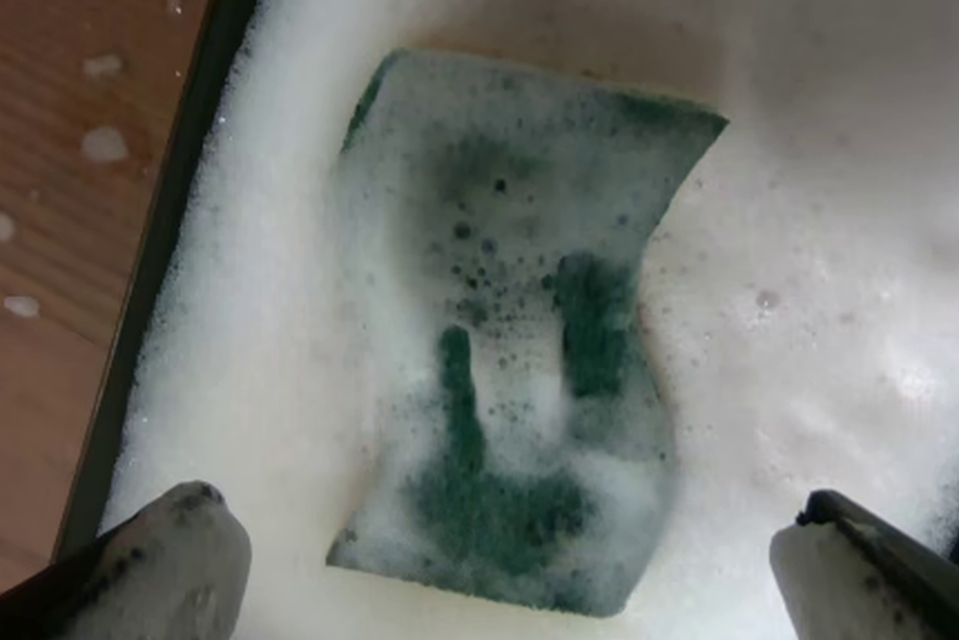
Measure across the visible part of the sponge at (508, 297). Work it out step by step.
Real span ≈ 12.4 cm
Edges: (467, 591), (540, 70)
Span in the image = √((540 - 467)² + (591 - 70)²) = 526 px
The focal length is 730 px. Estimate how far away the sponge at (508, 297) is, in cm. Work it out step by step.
Distance = focal length × real span / span in the image = 730 × 12.4 / 526 = 17.2 cm
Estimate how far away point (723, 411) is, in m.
0.174
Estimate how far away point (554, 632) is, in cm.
19.6
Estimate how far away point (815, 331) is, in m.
0.173
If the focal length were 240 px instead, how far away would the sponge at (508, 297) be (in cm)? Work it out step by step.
Distance = focal length × real span / span in the image = 240 × 12.4 / 526 = 5.7 cm
